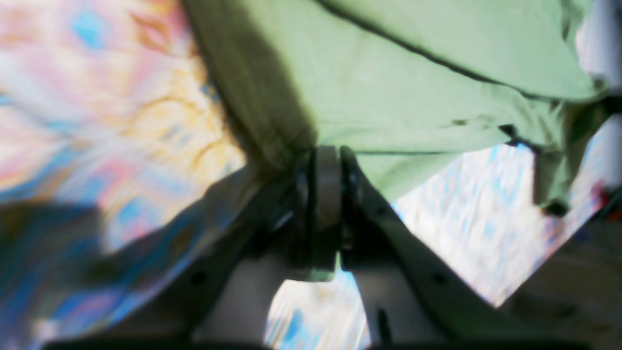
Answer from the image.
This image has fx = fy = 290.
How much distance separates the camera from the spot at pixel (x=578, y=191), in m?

0.472 metres

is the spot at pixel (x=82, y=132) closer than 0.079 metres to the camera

no

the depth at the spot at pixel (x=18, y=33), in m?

0.102 metres

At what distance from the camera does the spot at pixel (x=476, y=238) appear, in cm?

28.3 centimetres

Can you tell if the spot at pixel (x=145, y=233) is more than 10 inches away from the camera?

no

